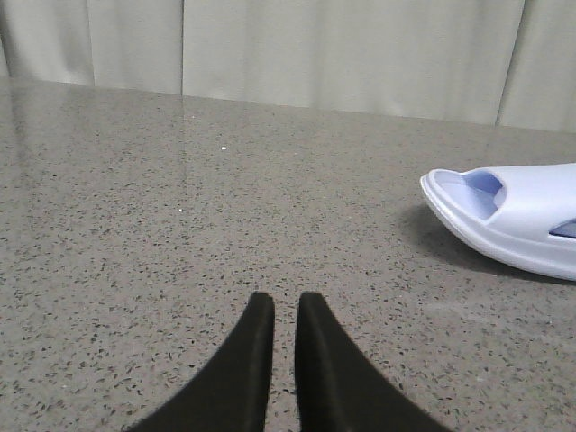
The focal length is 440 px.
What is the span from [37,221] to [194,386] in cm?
26.5

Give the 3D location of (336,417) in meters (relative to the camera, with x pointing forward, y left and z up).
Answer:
(0.066, -0.007, -0.029)

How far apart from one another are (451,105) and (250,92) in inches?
10.76

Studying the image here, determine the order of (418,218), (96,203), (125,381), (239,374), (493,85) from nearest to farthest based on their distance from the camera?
1. (239,374)
2. (125,381)
3. (96,203)
4. (418,218)
5. (493,85)

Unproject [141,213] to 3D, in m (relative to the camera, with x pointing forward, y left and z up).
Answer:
(0.313, 0.103, 0.002)

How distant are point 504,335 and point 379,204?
0.485 feet

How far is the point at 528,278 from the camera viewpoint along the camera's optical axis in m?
0.285

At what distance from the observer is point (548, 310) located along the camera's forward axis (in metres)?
0.259

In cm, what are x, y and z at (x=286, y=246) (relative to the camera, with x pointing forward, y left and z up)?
(29.3, 0.1, -2.0)

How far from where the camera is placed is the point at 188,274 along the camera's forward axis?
25.7 cm

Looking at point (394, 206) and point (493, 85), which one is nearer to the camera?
point (394, 206)

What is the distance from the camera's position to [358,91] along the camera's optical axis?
598mm

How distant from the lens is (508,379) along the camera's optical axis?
21.1 cm

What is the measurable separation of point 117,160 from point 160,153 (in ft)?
0.131

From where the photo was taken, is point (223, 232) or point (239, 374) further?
point (223, 232)

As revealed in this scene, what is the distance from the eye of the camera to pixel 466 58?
57.0cm

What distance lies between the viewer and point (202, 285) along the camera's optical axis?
250 mm

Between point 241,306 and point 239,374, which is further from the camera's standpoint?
point 241,306

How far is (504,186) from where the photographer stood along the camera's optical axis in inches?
11.36

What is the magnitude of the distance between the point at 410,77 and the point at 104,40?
1.331ft

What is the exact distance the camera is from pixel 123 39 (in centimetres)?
57.5

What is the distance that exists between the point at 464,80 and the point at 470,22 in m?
0.072

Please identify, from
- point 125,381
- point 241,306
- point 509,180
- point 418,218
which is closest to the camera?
point 125,381
